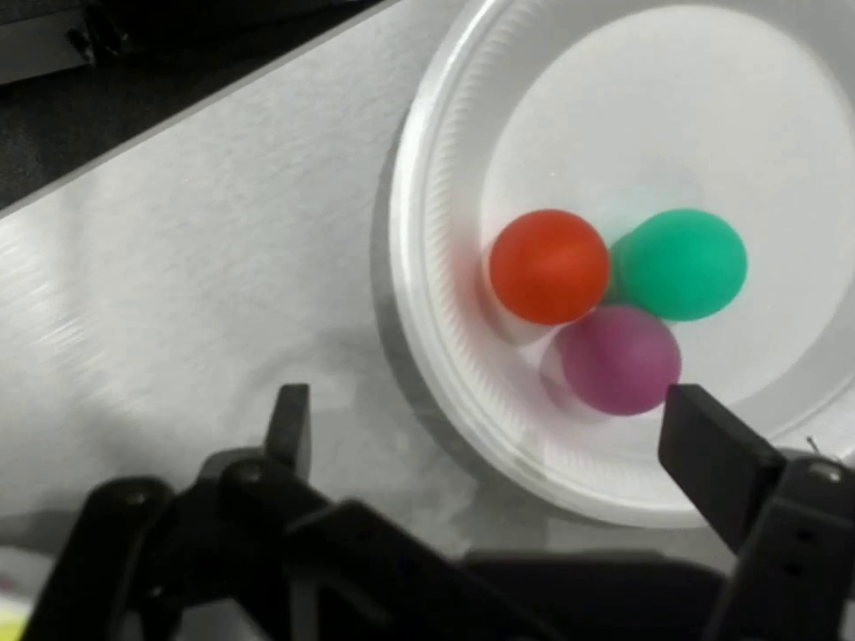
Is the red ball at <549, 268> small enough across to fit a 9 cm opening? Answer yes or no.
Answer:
Yes
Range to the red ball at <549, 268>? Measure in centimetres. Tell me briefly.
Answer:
20.3 cm from the camera.
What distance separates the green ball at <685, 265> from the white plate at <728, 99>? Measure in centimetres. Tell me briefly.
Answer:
They're about 7.6 cm apart.
